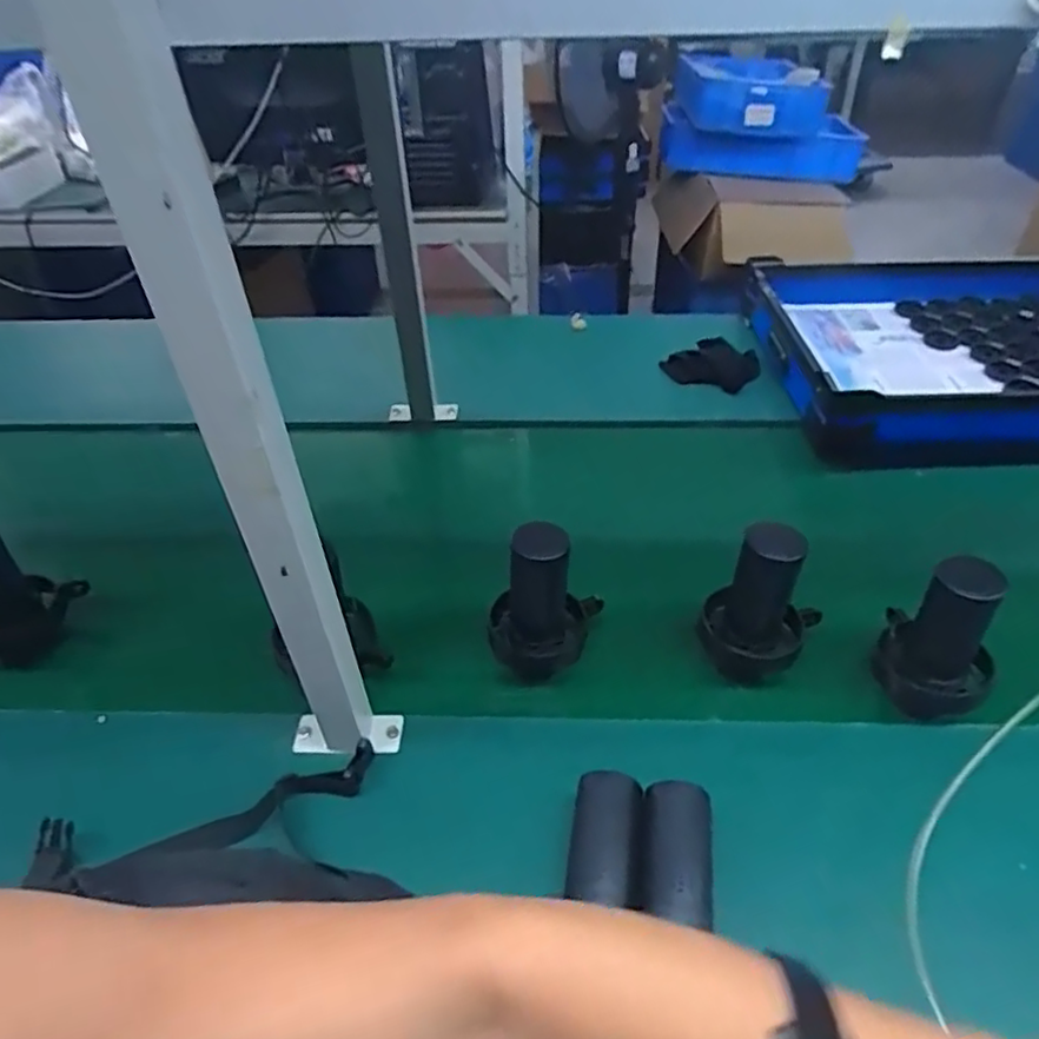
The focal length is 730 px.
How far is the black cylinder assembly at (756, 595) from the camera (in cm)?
69.0
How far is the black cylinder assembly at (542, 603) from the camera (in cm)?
70.0
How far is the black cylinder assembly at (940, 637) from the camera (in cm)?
65.4
